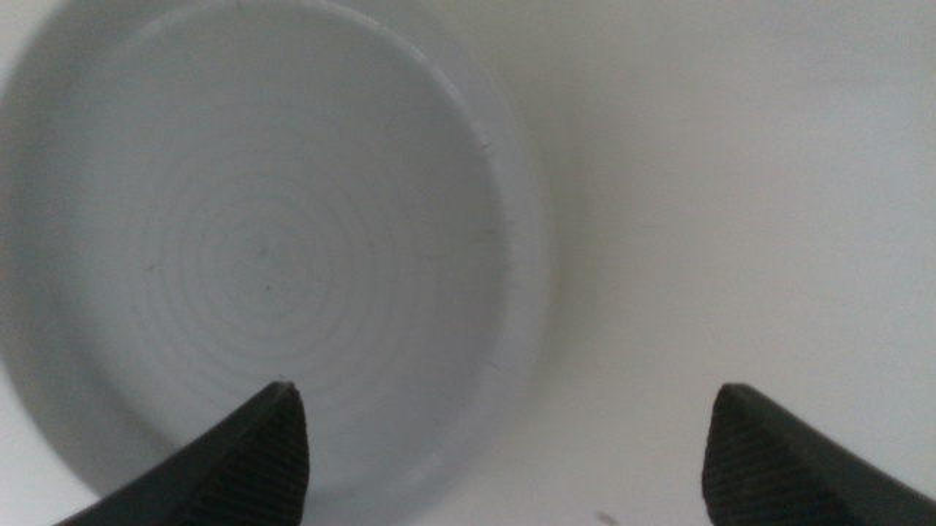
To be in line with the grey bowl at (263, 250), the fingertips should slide 7.6 cm to the left.
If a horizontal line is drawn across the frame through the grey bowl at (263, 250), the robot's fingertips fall below it.
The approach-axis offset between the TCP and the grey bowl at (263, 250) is 11.2 cm.
